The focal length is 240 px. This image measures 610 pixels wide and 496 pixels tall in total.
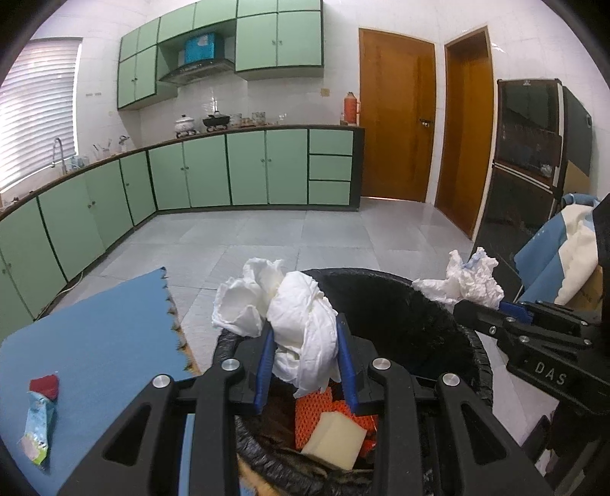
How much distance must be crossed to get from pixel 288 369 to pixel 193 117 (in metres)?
2.807

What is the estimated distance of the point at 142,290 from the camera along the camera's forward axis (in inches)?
13.62

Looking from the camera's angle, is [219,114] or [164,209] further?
[164,209]

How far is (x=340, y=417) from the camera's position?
0.326 meters

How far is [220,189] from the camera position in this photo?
78.08 inches

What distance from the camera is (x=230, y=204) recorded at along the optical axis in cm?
205.6

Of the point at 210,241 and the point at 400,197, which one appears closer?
the point at 210,241

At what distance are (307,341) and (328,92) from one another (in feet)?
8.154

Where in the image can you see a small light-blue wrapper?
(38, 431)

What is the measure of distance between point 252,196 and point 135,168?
122.7cm

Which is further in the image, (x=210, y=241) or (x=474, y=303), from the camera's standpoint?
(x=210, y=241)

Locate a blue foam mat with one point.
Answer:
[95,343]

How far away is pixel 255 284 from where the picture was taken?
111mm

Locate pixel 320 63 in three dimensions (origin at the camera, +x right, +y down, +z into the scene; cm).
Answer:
(11.9, -162.9, 142.8)

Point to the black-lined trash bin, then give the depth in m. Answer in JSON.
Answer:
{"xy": [397, 305], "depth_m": 0.355}

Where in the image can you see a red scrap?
(46,385)

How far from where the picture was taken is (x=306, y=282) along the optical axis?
0.391ft

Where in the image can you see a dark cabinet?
[534,160]

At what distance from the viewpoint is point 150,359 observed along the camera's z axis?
0.231 meters

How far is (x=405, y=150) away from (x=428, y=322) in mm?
2388

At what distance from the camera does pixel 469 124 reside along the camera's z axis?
1.544m

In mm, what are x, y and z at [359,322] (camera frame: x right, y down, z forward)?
(94, 110, 392)

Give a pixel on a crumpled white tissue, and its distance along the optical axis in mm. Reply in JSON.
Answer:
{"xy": [290, 317], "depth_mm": 104}
